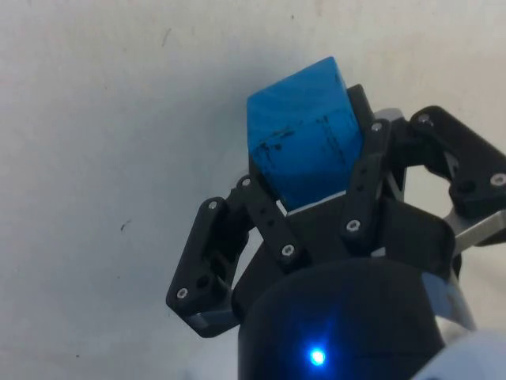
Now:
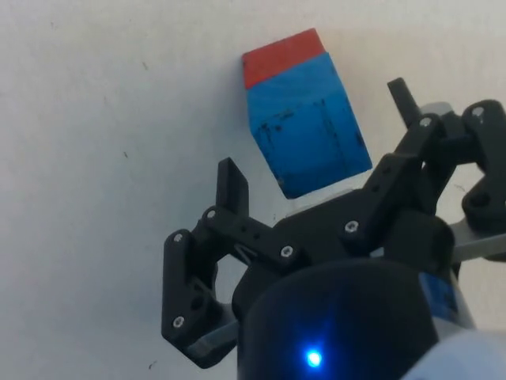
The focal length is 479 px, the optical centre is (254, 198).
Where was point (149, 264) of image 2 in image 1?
[129, 77]
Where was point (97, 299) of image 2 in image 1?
[61, 124]
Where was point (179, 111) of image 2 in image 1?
out of view
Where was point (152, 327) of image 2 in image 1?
[127, 172]
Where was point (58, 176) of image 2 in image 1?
out of view
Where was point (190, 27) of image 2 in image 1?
out of view
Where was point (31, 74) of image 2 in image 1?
out of view
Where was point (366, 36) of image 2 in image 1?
out of view
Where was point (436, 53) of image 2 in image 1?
out of view
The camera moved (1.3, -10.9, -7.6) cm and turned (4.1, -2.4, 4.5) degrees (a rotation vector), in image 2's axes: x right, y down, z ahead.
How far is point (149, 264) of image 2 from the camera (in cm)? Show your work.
Same point in image 1: (129, 77)
Lens distortion: small
Corrected for the turn = (129, 77) rotated by (-4.1, 2.4, -4.5) degrees = (144, 123)
Shift in y = 123 − 264 = -141 px
Pixels from centre = 123 − 198 = -75 px
Depth = (focal length × move down − pixels from centre × move ahead) / shift = (479 × (-10.9) − (-75) × (-7.6)) / (-141) = (-5221.1 − 570) / (-141) = -5791.1 / (-141) = 41.1 cm
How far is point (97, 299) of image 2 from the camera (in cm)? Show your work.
Same point in image 1: (61, 124)
Lens distortion: small
Corrected for the turn = (61, 124) rotated by (-4.1, 2.4, -4.5) degrees = (82, 174)
Shift in y = 174 − 299 = -125 px
Pixels from centre = 174 − 198 = -24 px
Depth = (focal length × move down − pixels from centre × move ahead) / shift = (479 × (-10.9) − (-24) × (-7.6)) / (-125) = (-5221.1 − 182.4) / (-125) = -5403.5 / (-125) = 43.2 cm
